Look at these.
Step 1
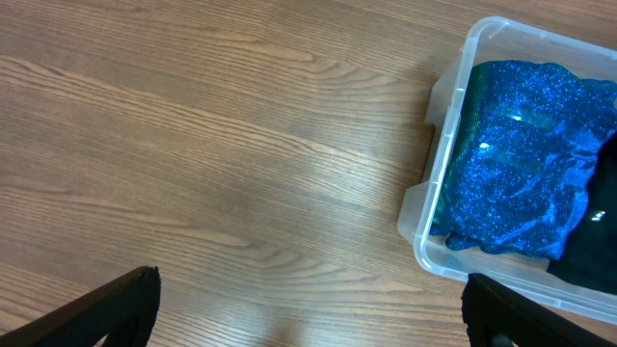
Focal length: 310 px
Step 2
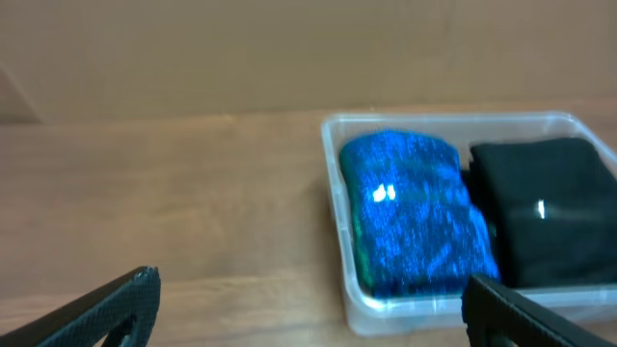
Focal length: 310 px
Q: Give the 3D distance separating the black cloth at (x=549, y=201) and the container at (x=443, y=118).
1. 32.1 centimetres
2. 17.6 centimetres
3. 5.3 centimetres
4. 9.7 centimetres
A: 2. 17.6 centimetres
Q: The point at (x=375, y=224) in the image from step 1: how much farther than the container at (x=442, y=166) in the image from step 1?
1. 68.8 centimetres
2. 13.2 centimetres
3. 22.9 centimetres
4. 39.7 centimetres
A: 2. 13.2 centimetres
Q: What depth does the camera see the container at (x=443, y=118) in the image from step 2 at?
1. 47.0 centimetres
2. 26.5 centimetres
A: 1. 47.0 centimetres
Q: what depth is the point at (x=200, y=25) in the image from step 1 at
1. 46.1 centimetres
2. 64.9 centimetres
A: 1. 46.1 centimetres
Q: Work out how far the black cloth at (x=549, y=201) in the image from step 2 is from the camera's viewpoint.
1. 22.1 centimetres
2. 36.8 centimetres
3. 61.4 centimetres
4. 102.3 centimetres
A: 2. 36.8 centimetres
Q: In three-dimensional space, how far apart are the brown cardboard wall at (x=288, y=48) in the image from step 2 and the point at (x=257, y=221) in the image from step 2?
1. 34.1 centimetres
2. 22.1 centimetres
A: 1. 34.1 centimetres
